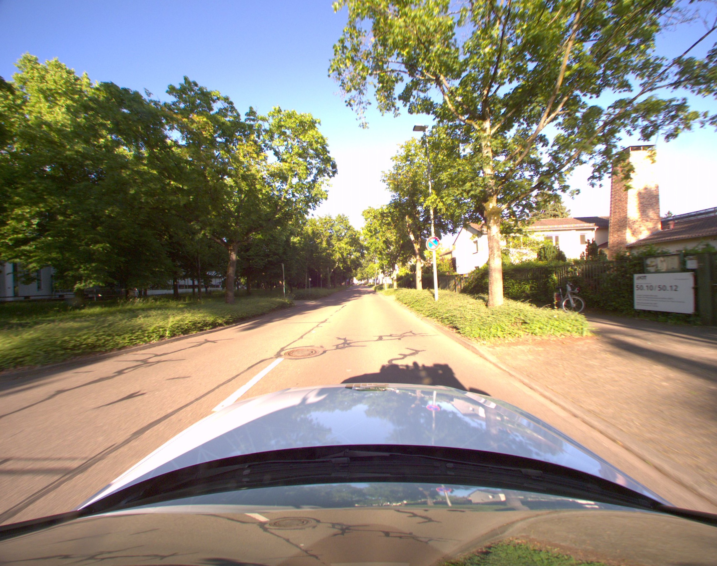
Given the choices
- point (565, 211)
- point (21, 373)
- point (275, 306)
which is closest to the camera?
point (21, 373)

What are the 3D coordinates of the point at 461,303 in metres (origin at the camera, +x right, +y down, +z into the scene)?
(3.17, 0.70, 8.69)

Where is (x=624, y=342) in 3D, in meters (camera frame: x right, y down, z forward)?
(5.18, 1.20, 5.33)

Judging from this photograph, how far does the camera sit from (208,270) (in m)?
28.1

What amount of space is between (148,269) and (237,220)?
897 cm

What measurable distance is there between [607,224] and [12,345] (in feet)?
136

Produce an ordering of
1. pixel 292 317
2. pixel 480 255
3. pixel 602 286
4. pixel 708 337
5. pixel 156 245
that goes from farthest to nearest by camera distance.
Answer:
pixel 480 255 → pixel 156 245 → pixel 292 317 → pixel 602 286 → pixel 708 337

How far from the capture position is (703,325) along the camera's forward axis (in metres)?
6.16

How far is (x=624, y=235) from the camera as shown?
2563 centimetres

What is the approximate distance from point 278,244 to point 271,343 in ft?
82.5

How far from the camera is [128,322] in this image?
28.5ft

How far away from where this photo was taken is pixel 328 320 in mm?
11251

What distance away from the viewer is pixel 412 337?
7379mm

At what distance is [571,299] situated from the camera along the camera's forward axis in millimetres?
9804

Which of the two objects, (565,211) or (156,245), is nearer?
(156,245)

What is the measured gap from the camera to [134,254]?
57.5 ft

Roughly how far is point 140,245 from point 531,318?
22.7m

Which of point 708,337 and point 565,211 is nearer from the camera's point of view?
point 708,337

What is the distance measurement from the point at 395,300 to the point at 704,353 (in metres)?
16.6

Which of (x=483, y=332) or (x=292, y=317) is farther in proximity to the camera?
(x=292, y=317)

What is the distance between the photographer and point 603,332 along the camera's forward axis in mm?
6214

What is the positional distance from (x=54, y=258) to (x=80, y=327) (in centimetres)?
976

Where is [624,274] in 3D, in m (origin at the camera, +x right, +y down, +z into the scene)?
(8.31, -0.24, 8.54)
